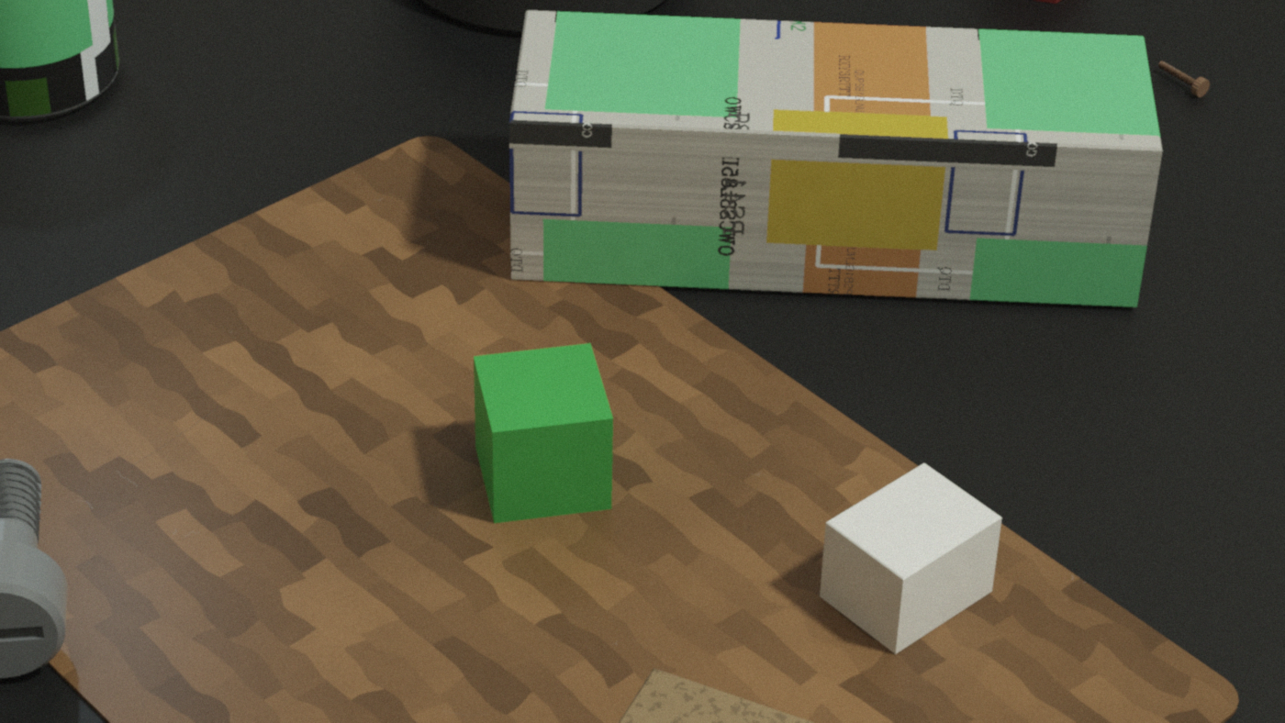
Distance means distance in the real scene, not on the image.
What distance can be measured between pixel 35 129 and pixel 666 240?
9.79 inches

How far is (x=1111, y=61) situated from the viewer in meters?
0.970

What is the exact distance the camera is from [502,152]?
3.409 feet

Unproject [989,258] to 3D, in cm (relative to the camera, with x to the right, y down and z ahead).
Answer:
(11.7, -3.5, 96.1)

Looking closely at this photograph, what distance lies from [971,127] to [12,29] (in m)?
0.346

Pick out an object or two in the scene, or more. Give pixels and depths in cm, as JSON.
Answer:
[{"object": "bolt", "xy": [1195, 84], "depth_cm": 107.2}, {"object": "box", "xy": [832, 158], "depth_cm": 93.9}]

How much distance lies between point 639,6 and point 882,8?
0.318 ft

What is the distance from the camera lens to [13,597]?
80.4 cm

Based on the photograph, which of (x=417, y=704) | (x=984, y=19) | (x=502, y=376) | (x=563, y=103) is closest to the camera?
(x=417, y=704)

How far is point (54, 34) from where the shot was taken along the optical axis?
102.6 centimetres

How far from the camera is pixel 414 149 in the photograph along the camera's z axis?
103.7 cm

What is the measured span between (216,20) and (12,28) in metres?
0.106

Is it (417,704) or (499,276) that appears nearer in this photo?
(417,704)

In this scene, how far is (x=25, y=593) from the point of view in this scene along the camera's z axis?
2.640 ft

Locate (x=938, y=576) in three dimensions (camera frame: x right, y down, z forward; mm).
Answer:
(87, 63, 834)

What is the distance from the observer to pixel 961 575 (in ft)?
2.768

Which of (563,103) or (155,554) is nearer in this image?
(155,554)

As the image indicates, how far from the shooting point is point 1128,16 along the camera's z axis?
1.120m
